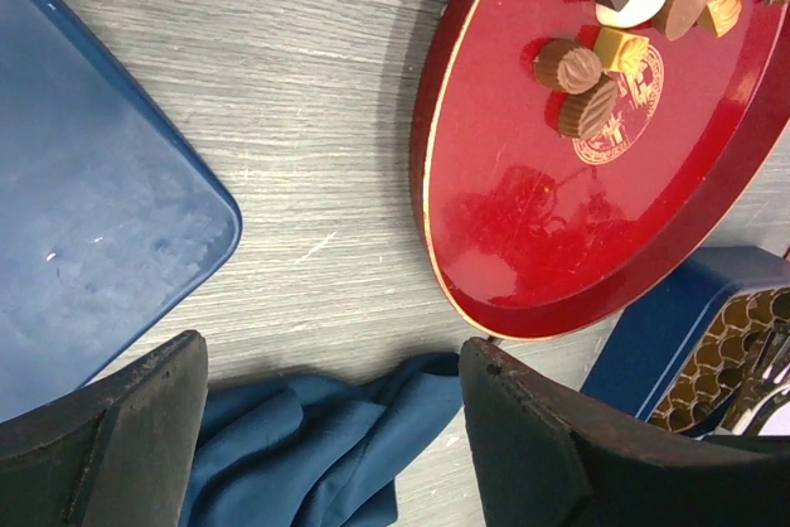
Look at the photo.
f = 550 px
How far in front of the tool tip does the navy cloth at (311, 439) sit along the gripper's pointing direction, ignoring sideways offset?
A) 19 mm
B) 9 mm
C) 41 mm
C

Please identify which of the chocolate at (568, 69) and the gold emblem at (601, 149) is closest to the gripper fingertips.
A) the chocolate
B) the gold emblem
A

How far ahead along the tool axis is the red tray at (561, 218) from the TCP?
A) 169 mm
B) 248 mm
A

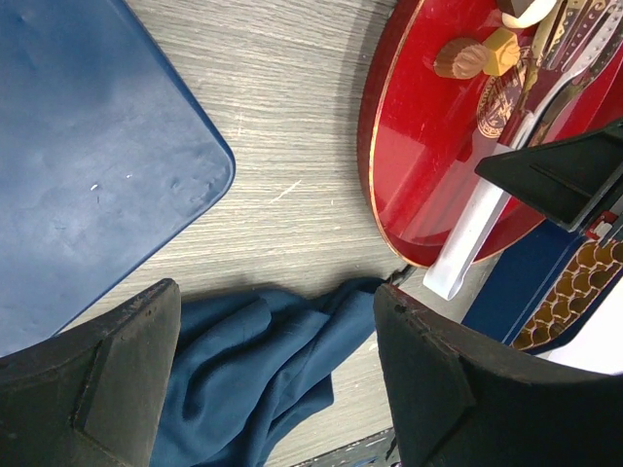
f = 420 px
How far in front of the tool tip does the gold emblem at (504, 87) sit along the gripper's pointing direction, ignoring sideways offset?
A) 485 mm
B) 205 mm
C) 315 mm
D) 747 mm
B

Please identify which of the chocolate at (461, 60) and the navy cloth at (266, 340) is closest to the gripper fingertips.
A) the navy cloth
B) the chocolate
A

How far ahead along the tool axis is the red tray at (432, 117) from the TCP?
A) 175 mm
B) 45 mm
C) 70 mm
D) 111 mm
A

